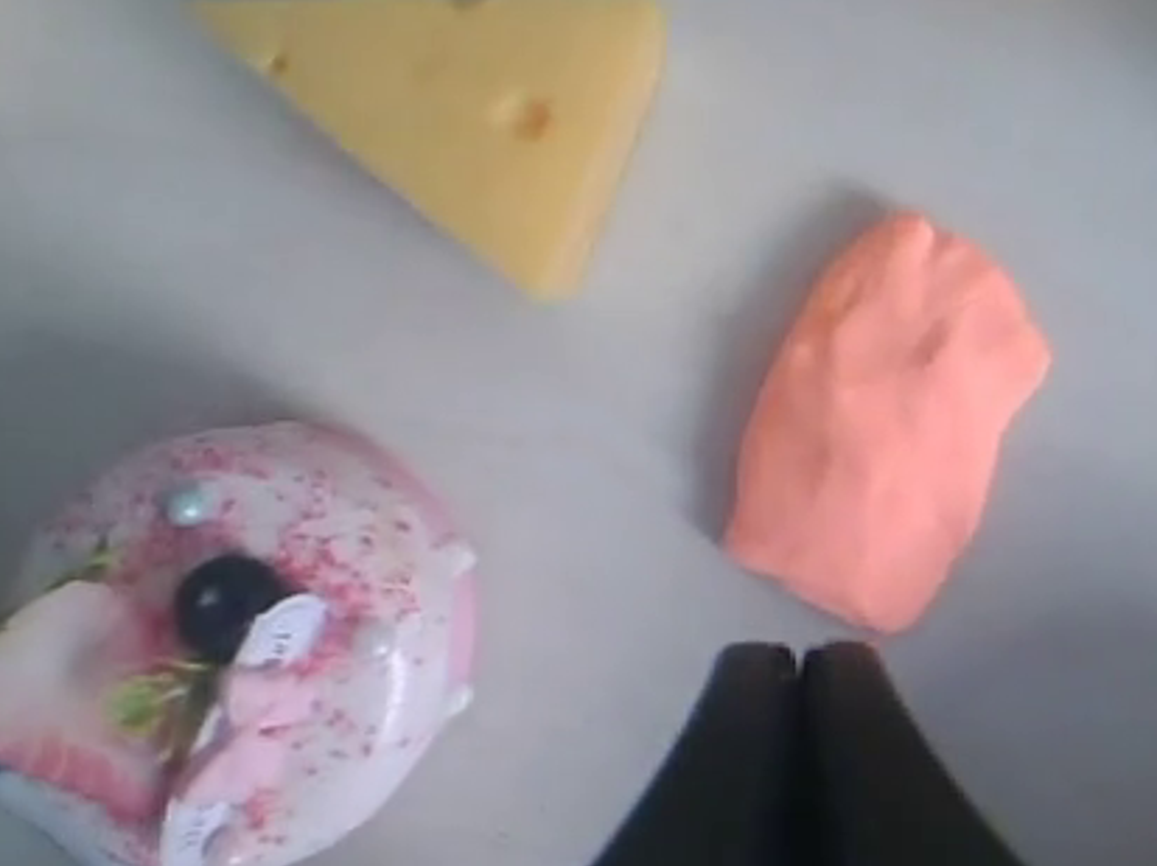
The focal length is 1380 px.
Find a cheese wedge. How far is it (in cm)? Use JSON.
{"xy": [500, 107], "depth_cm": 22.5}
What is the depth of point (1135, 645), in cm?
25.5
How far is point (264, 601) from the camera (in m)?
0.21
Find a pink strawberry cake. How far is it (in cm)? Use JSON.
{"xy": [233, 654], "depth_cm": 20.6}
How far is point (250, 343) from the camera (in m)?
0.26
